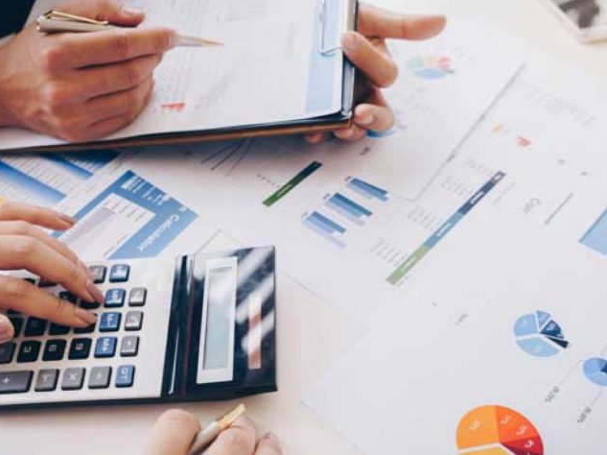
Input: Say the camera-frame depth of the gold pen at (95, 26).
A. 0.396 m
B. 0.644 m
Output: B.
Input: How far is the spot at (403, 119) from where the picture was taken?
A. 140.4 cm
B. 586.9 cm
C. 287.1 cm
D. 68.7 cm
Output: D.
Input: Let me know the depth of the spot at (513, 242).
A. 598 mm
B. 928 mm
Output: A.
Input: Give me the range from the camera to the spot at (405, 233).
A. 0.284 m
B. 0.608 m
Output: B.
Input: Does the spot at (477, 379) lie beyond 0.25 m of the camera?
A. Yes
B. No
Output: A.
